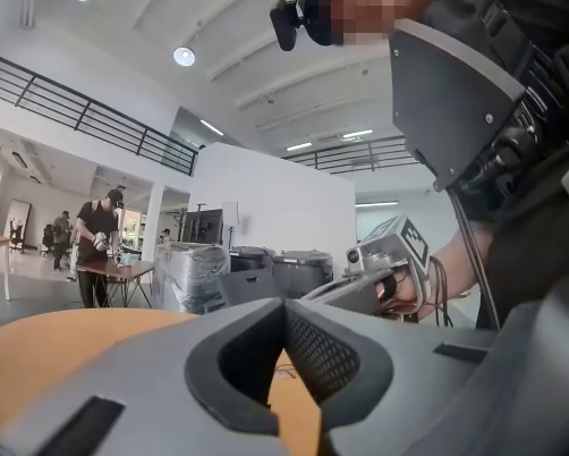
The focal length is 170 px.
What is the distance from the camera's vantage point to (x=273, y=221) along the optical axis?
3.14m

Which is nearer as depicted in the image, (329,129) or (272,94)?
(272,94)

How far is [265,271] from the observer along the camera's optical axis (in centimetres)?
148.8

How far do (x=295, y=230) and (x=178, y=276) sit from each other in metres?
1.96

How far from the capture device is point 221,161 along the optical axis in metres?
4.05

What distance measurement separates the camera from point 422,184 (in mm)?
3218

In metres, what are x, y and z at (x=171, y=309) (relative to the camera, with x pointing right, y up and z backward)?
(-1.023, -0.766, -1.344)

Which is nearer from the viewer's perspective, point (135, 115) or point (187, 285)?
point (187, 285)

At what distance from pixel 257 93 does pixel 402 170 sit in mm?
5398

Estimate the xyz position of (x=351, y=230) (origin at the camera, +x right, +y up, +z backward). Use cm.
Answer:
(102.0, -5.3, -249.5)

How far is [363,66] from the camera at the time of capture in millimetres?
3580

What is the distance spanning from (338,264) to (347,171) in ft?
8.64

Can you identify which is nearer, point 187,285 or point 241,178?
point 187,285

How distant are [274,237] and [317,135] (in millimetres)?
6073

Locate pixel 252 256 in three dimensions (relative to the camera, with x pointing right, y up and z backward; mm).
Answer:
(-406, -369, -2136)

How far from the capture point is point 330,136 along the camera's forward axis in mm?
6760

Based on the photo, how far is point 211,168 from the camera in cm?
421.3

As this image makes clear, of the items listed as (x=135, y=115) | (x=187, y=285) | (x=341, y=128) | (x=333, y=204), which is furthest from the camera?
(x=341, y=128)

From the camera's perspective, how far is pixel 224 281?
110.3 cm

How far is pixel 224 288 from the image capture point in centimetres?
106.5

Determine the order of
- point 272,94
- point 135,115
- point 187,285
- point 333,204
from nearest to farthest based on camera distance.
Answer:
1. point 187,285
2. point 333,204
3. point 135,115
4. point 272,94

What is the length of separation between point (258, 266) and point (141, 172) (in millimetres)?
4005

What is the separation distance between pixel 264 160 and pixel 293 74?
373.6 centimetres
